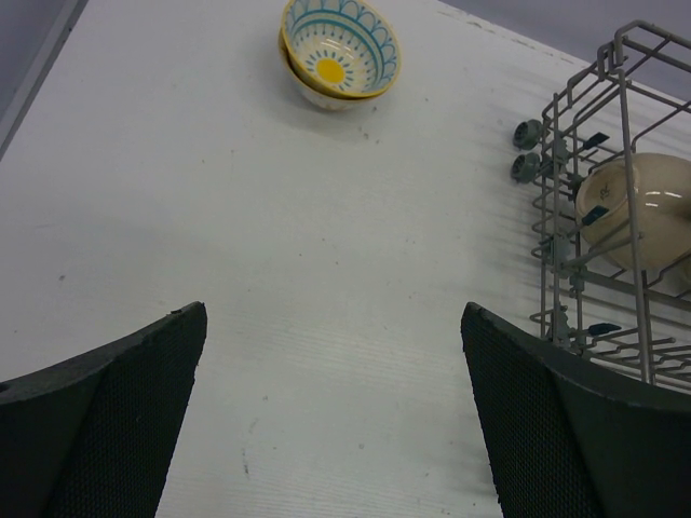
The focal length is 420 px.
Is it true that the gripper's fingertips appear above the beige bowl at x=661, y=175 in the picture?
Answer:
No.
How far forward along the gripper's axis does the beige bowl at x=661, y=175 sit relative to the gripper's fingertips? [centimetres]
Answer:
22.1cm ahead.
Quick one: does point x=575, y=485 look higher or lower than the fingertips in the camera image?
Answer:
Point x=575, y=485 is lower in the camera image.
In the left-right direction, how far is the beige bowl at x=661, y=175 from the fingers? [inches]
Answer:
About 11.2in right.
